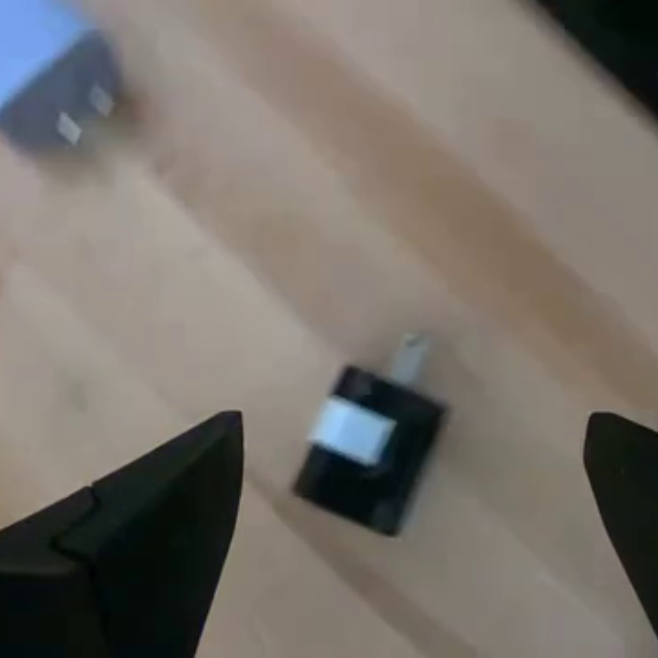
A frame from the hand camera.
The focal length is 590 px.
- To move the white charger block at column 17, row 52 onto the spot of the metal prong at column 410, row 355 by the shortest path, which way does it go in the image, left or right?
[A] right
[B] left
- A
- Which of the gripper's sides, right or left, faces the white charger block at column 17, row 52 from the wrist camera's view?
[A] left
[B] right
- A
